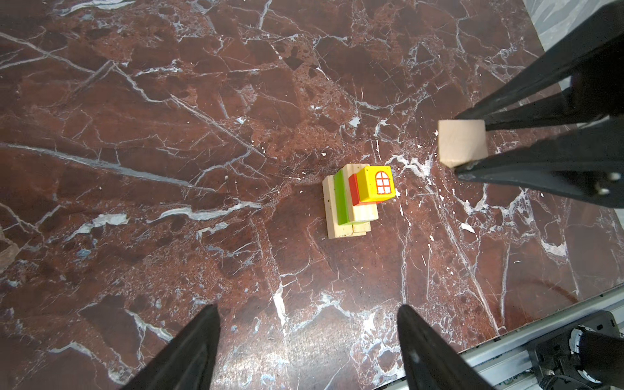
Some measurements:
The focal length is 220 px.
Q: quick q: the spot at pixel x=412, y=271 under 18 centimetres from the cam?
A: no
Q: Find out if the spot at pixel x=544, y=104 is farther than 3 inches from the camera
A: yes
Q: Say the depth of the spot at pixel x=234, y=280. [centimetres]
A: Roughly 25.6 centimetres.
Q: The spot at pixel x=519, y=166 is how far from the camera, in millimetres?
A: It's about 118 millimetres away.
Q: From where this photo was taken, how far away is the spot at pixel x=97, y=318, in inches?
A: I'd estimate 8.6 inches.
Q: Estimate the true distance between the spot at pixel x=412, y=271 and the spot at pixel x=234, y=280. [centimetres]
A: About 24.2 centimetres apart.
